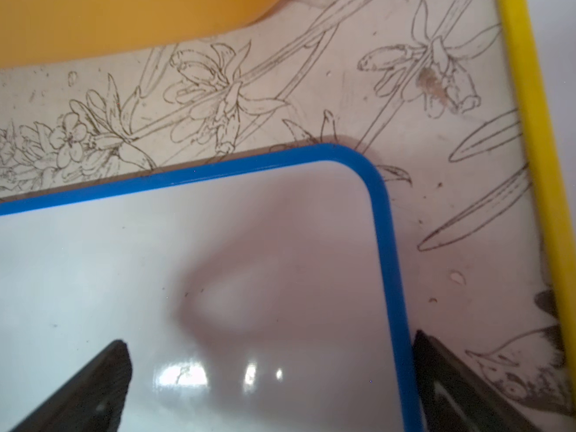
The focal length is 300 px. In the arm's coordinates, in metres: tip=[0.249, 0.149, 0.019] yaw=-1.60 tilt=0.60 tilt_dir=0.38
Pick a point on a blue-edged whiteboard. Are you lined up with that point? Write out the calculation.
Blue-edged whiteboard: pixel (230, 264)
Going straight down, the gripper lands at: (282, 340)
Error right in the picture: about -0.021 m
Error up in the picture: about 0.024 m
Picture right, in the arm's axes = (cos(yaw), sin(yaw)) = (cos(-1.60), sin(-1.60)) = (-0.029, -1.000)
Picture up, in the arm's axes = (-sin(yaw), cos(yaw)) = (1.000, -0.029)
Move = error right * picture right + error up * picture up = -0.021 * (-0.029, -1.000) + 0.024 * (1.000, -0.029) = (0.025, 0.020) m
New position = tip + move = (0.249, 0.149) + (0.025, 0.020) = (0.274, 0.169) m
Length of the move = sqrt(0.025^2 + 0.020^2) = 0.032 m
Lined up (within 0.02 m)? 0.032 >= 0.02, so no
